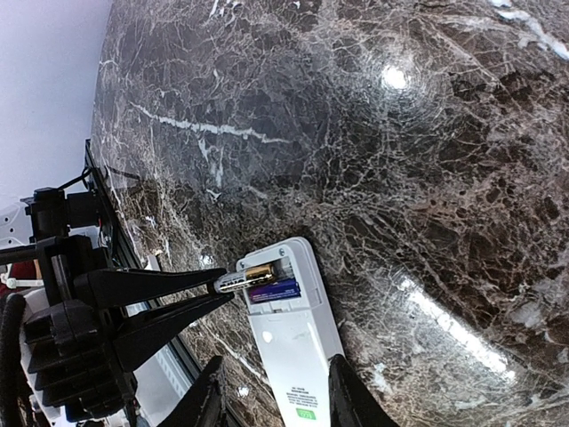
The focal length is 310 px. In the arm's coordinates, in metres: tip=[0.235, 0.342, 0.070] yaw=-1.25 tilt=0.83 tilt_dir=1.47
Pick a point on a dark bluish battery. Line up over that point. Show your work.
Dark bluish battery: pixel (283, 289)
Spot straight below the gripper: (367, 310)
Offset right in the picture ≈ -0.042 m
Offset up in the picture ≈ 0.004 m
Picture right, in the arm's axes = (cos(yaw), sin(yaw)) = (cos(-1.25), sin(-1.25)) = (0.315, -0.949)
Picture up, in the arm's axes = (-sin(yaw), cos(yaw)) = (0.949, 0.315)
Move = offset right · picture right + offset up · picture up = -0.042 · (0.315, -0.949) + 0.004 · (0.949, 0.315) = (-0.009, 0.041) m
New position = tip + move = (0.235, 0.342) + (-0.009, 0.041) = (0.226, 0.383) m
Distance to move = √((-0.009)² + 0.041²) = 0.042 m
Lined up to begin with (within 0.02 m)? 0.042 ≥ 0.02, so no
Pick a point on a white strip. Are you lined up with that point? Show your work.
White strip: pixel (179, 124)
Spot straight below the gripper: (367, 310)
Offset right in the picture ≈ -0.175 m
Offset up in the picture ≈ 0.108 m
Picture right, in the arm's axes = (cos(yaw), sin(yaw)) = (cos(-1.25), sin(-1.25)) = (0.315, -0.949)
Picture up, in the arm's axes = (-sin(yaw), cos(yaw)) = (0.949, 0.315)
Move = offset right · picture right + offset up · picture up = -0.175 · (0.315, -0.949) + 0.108 · (0.949, 0.315) = (0.047, 0.200) m
New position = tip + move = (0.235, 0.342) + (0.047, 0.200) = (0.282, 0.542) m
Distance to move = √(0.047² + 0.200²) = 0.205 m
Lined up (within 0.02 m)? 0.205 ≥ 0.02, so no
